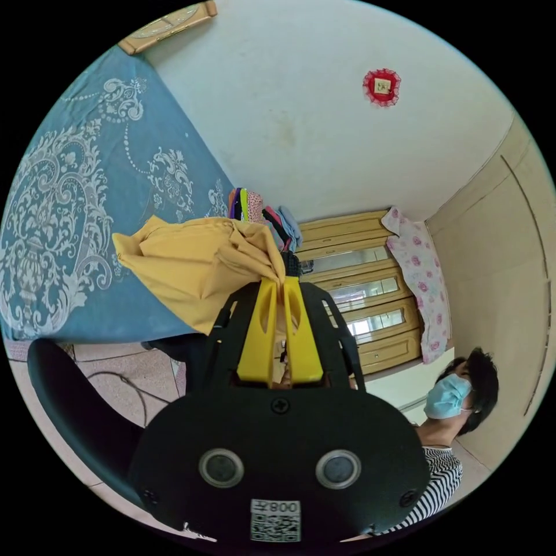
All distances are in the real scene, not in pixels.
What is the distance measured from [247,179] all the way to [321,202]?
2.570 ft

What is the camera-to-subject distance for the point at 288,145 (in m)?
0.81

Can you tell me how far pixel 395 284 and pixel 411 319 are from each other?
1.417ft

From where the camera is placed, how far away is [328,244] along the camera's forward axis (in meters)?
1.67

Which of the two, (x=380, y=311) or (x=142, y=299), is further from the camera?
(x=380, y=311)

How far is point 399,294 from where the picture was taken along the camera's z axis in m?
1.47

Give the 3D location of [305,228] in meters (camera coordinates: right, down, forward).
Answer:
(0.288, -0.609, 1.762)

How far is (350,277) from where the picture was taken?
1.60 meters

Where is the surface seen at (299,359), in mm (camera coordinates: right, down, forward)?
(9, 34, 68)

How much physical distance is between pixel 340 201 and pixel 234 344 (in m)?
1.78

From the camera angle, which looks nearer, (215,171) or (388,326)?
(215,171)

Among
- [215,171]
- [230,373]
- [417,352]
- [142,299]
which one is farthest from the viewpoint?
[417,352]

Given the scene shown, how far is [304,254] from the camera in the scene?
66.92 inches

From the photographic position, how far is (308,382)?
6.1 centimetres

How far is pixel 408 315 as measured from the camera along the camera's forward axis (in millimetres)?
1407

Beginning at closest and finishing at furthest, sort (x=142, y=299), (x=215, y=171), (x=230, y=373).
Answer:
1. (x=230, y=373)
2. (x=142, y=299)
3. (x=215, y=171)

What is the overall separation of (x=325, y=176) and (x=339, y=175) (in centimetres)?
12.3

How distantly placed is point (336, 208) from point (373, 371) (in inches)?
70.29

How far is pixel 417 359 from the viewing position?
1.31m

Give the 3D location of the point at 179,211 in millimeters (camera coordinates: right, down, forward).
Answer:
(-352, -249, 477)

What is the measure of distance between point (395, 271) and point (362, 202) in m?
0.82

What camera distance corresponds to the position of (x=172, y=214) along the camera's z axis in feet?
1.44
